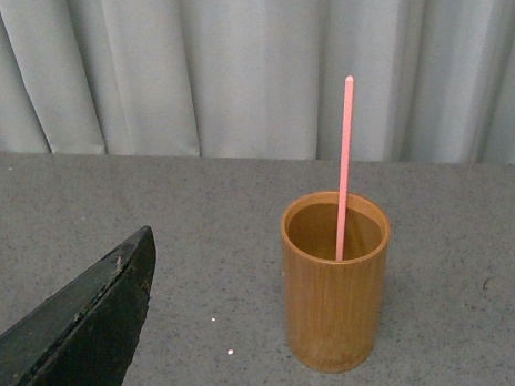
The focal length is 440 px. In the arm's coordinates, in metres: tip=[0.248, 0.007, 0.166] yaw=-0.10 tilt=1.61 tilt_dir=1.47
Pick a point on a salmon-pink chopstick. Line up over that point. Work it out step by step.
Salmon-pink chopstick: at (350, 79)
Going straight down, the gripper lands: below the image
Gap right in the image ≈ 0.036 m
Gap up in the image ≈ 0.262 m
Image right, in the arm's axes = (cos(yaw), sin(yaw)) = (cos(-0.10), sin(-0.10)) = (0.995, -0.100)
Image up, in the arm's axes = (-sin(yaw), cos(yaw)) = (0.100, 0.995)
Move = gap right * image right + gap up * image up = 0.036 * (0.995, -0.100) + 0.262 * (0.100, 0.995) = (0.062, 0.257) m
Target = tip + move = (0.248, 0.007) + (0.062, 0.257) = (0.310, 0.264) m
Distance to move = sqrt(0.062^2 + 0.257^2) = 0.264 m
Lined up before the move (within 0.02 m)? 0.264 >= 0.02, so no
